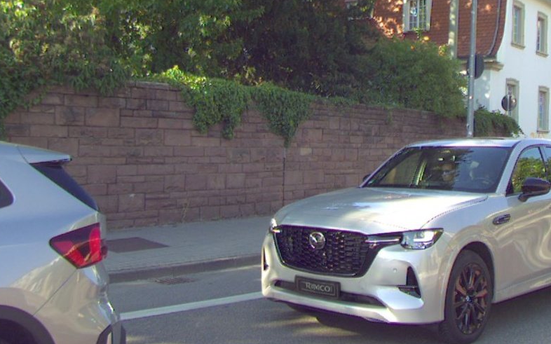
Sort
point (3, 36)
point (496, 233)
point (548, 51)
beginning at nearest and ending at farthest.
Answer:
point (496, 233), point (3, 36), point (548, 51)

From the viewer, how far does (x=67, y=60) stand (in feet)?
34.3

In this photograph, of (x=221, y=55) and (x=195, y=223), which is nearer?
(x=195, y=223)

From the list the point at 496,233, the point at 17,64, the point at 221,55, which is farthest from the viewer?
the point at 221,55

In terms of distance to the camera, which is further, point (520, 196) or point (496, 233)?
point (520, 196)

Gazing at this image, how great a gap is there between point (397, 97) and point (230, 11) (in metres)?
6.50

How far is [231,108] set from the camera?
12996 mm

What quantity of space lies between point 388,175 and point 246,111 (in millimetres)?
6465

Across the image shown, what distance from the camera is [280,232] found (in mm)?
6009

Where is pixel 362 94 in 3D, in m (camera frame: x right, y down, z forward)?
(2.25, -1.92, 18.02)

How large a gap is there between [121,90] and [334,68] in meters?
7.28

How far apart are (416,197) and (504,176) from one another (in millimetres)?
1049

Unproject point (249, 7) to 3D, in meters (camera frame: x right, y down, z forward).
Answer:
(-0.66, -4.14, 18.07)

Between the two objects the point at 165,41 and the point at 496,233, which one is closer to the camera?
the point at 496,233

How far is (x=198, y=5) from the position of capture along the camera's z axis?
47.4 ft

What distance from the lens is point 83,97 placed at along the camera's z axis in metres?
10.9

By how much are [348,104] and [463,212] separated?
10.9 m

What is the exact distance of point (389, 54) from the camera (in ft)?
66.2

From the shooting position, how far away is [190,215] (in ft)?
41.3

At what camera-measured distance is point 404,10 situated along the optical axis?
91.6 ft

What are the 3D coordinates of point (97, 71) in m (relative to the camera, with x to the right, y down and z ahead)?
(-2.76, -1.51, 10.76)

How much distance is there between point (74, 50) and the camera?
1082 cm

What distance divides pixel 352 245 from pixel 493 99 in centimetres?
2171
